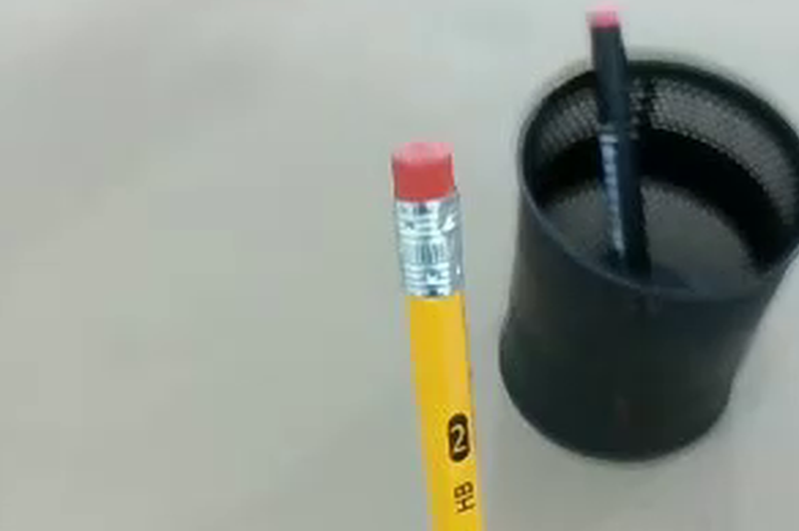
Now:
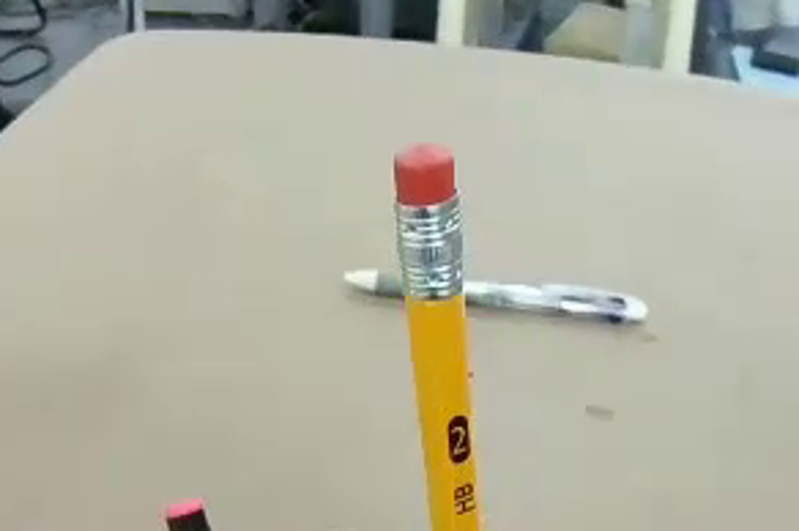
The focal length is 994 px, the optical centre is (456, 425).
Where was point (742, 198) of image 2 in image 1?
out of view
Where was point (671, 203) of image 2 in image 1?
out of view
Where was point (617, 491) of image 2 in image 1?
[762, 56]
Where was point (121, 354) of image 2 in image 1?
out of view
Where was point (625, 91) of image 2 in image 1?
out of view
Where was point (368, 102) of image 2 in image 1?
out of view
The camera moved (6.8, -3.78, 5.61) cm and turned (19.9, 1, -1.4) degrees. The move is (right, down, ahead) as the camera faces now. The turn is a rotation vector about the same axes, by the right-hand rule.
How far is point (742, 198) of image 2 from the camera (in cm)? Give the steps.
Same point in image 1: out of view, so can't triangulate
Depth ≈ 54.9 cm
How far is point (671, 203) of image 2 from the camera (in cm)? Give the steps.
Same point in image 1: out of view, so can't triangulate
Depth ≈ 54.0 cm
